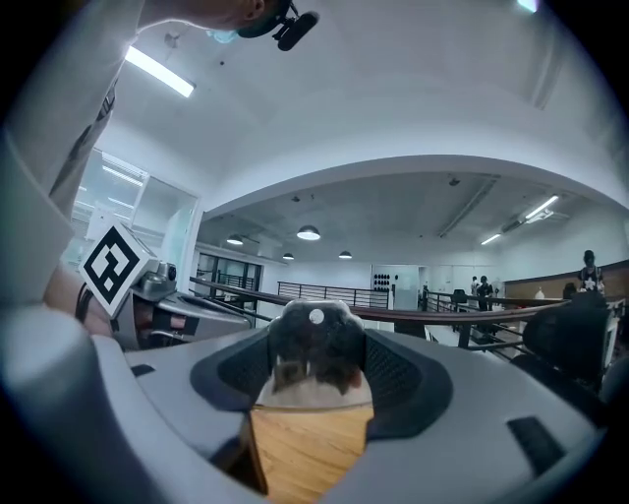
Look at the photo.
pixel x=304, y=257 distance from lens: 7.6 m.
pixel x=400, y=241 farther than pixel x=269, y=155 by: 4.2 m.
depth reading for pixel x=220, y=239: 4.8 m.
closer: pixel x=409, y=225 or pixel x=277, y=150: Pixel x=277, y=150.
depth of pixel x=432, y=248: 5.3 m.
